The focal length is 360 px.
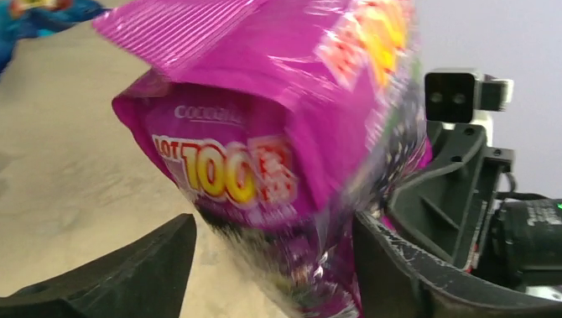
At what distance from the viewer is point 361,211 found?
137 millimetres

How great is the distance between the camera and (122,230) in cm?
38.6

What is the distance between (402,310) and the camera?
78 millimetres

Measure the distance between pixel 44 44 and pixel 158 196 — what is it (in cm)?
22.0

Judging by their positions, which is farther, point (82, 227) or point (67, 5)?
point (67, 5)

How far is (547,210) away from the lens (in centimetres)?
27.0

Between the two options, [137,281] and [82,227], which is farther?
[82,227]

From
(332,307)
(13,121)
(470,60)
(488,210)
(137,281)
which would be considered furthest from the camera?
(470,60)

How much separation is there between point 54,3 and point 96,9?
0.140 feet

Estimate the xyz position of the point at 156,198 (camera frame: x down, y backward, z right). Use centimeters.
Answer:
(4.7, -43.3, -14.8)

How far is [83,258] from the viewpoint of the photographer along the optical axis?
34.8 cm

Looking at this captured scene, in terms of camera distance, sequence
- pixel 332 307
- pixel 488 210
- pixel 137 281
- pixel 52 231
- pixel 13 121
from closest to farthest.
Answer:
pixel 137 281 → pixel 332 307 → pixel 488 210 → pixel 52 231 → pixel 13 121

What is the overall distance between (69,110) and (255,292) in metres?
0.311

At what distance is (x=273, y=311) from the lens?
0.474 meters

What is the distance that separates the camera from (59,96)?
408 millimetres

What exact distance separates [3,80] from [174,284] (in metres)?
0.379

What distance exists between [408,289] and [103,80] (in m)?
0.477

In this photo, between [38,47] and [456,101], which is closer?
[456,101]

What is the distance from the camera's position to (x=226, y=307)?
16.87 inches

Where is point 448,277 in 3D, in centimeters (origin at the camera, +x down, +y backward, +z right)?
(2.6, -7.9, 3.7)

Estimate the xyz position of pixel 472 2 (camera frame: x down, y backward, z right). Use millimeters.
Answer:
(-241, -540, 295)

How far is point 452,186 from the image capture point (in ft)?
0.768
